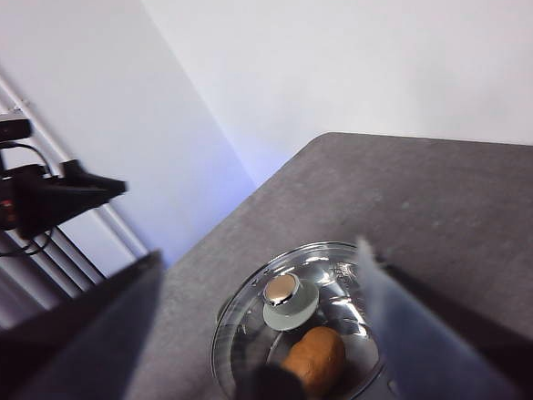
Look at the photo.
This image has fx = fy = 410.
If the gripper moved left, as seen from its wrist camera, would that carry it toward the orange-brown potato @ <315, 357>?
Answer: no
Should an alarm that triggers when the lid @ <329, 276> is left of the gripper in the camera view stay silent?
Answer: yes
